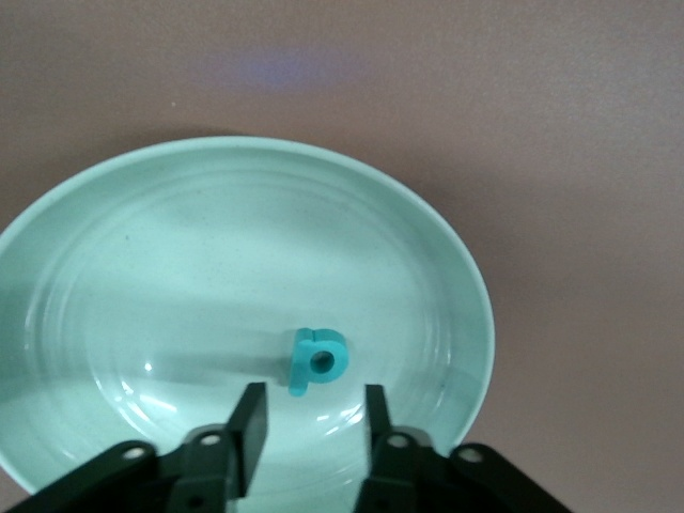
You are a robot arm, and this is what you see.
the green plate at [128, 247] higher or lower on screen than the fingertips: higher
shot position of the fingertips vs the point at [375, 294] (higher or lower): lower
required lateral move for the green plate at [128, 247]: left
